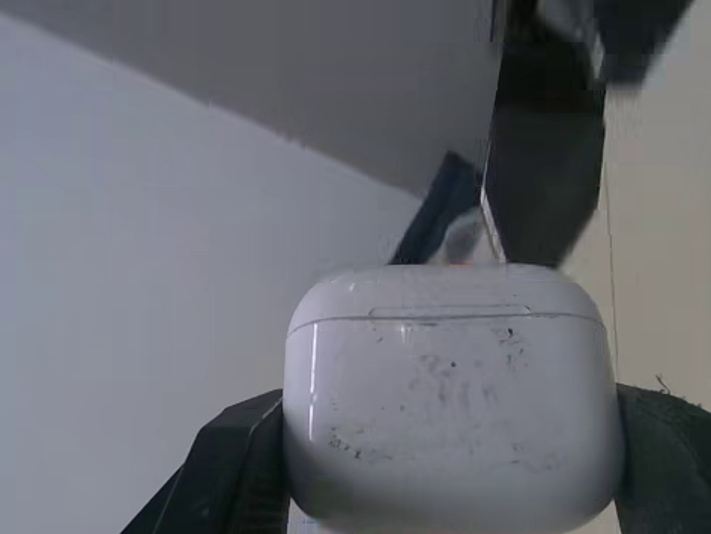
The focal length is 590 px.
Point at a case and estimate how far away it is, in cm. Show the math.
Location: (450, 402)
Opposite edges: (283, 400), (617, 400)
Apparent size = 617 - 283 = 334 px
Actual size ≈ 5.0 cm
Distance = focal length * actual size / apparent size = 590 * 5.0 / 334 = 8.8 cm
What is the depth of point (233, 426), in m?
0.080
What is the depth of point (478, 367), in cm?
8.7
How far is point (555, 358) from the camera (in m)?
0.088
